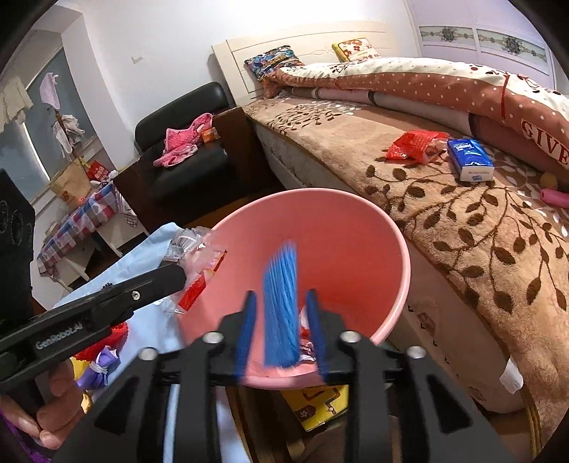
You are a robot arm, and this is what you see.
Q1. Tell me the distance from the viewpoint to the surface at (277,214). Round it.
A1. 28 centimetres

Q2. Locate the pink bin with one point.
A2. (398,249)

